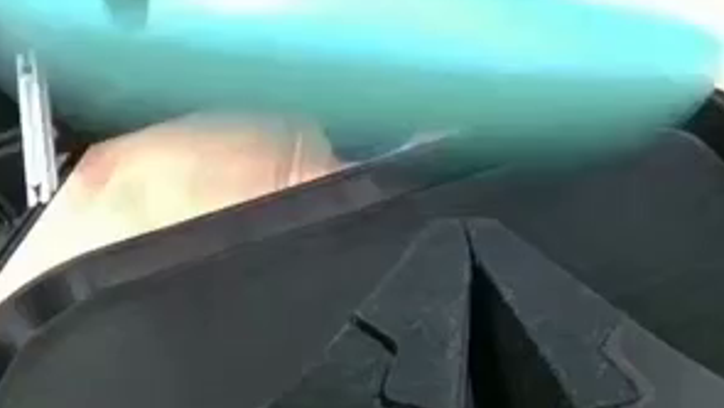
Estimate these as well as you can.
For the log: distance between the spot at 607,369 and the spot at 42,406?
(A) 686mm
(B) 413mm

(B) 413mm

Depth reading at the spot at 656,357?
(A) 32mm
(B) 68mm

(B) 68mm

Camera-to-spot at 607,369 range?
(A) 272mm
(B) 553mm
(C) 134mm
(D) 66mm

(D) 66mm

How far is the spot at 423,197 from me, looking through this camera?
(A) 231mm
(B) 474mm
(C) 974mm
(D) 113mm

(B) 474mm

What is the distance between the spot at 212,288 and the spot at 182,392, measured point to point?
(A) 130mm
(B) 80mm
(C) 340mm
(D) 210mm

(B) 80mm

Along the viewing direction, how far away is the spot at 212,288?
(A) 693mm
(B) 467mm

(B) 467mm

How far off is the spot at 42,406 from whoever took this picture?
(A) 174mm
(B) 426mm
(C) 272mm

(B) 426mm

